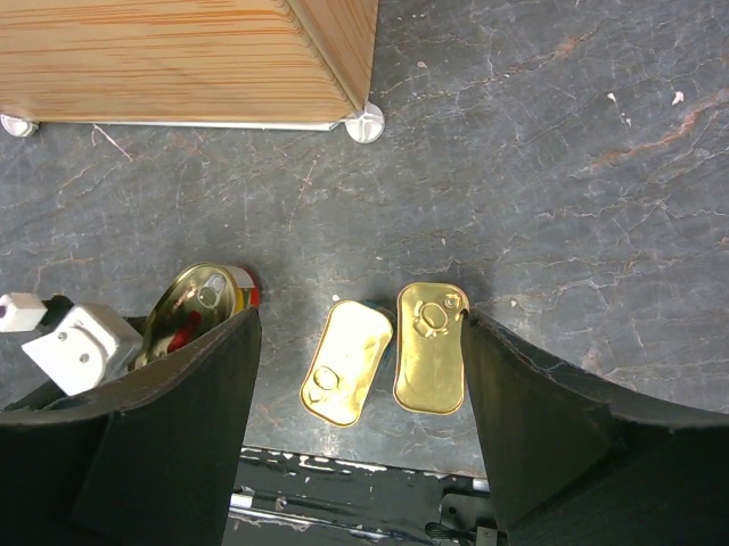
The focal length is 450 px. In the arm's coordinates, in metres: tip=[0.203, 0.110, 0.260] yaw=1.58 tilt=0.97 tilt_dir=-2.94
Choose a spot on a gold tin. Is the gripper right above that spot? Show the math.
Gold tin: at (428, 375)
Going straight down, the gripper lands at: (432, 310)
Error right in the image ~ -0.003 m
Error up in the image ~ -0.051 m
Image right, in the arm's axes = (cos(yaw), sin(yaw)) = (cos(1.58), sin(1.58)) = (-0.009, 1.000)
Image up, in the arm's axes = (-sin(yaw), cos(yaw)) = (-1.000, -0.009)
Move = error right * image right + error up * image up = -0.003 * (-0.009, 1.000) + (-0.051) * (-1.000, -0.009) = (0.051, -0.003) m
Goal = tip + move = (0.203, 0.110) + (0.051, -0.003) = (0.254, 0.107) m
Length of the move = sqrt(0.051**2 + (-0.003)**2) = 0.051 m
Lined up (within 0.02 m)? 0.051 >= 0.02, so no
